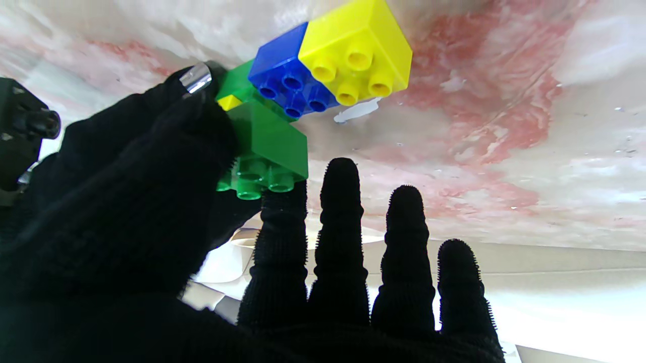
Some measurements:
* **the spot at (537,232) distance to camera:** 0.327 meters
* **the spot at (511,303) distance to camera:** 0.360 meters
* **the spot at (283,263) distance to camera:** 0.120 meters
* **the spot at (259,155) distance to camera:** 0.096 meters
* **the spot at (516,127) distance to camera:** 0.155 meters
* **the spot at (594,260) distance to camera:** 0.331 meters
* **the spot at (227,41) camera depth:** 0.133 meters
